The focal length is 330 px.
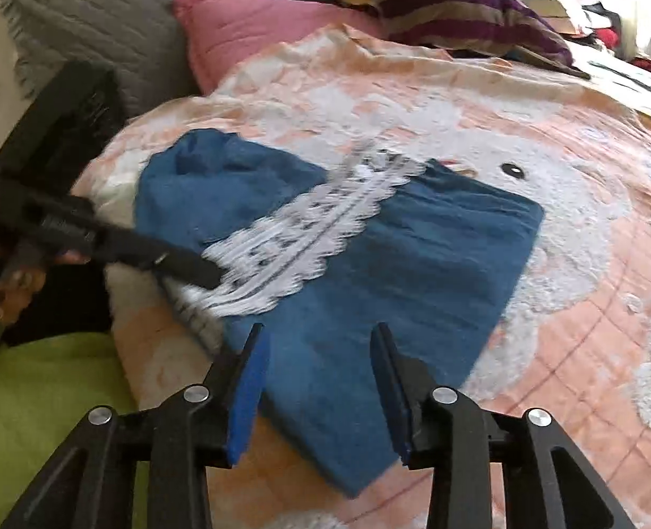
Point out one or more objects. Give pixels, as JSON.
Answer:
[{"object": "bed", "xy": [610, 288]}, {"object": "lace", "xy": [296, 228]}]

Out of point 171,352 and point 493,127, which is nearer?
point 171,352

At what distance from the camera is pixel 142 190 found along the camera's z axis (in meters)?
0.251

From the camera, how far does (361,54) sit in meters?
0.570

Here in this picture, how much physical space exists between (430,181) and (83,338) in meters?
0.308

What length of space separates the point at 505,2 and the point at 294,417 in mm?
957

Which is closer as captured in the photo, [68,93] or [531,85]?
[68,93]

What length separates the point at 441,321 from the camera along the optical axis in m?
0.162

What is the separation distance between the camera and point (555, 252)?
0.208 m

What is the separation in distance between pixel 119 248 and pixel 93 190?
0.332 m

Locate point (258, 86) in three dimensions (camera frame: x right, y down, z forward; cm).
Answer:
(-12.7, -34.0, 54.8)

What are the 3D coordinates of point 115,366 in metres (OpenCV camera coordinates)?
(-0.163, 0.081, 0.207)

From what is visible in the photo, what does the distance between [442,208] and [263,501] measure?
0.691ft

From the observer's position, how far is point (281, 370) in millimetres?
152

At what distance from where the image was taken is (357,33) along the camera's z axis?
0.575 meters

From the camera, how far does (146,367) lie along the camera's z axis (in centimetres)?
19.2

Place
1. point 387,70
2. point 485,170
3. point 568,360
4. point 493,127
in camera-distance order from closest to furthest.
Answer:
point 568,360, point 485,170, point 493,127, point 387,70

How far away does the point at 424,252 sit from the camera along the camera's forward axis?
0.618ft
